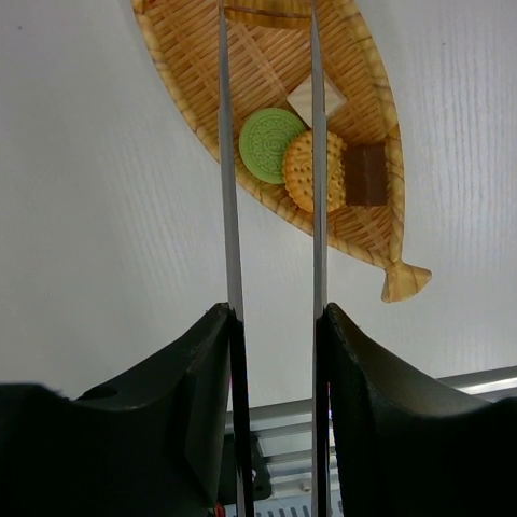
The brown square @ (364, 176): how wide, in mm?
24 mm
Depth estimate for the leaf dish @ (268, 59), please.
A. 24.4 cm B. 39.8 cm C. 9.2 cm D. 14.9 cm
A. 24.4 cm
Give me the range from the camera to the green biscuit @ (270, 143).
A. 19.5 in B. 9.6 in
B. 9.6 in
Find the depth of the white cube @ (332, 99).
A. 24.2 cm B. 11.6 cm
A. 24.2 cm
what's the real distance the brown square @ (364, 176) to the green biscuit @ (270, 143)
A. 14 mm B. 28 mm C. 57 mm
C. 57 mm
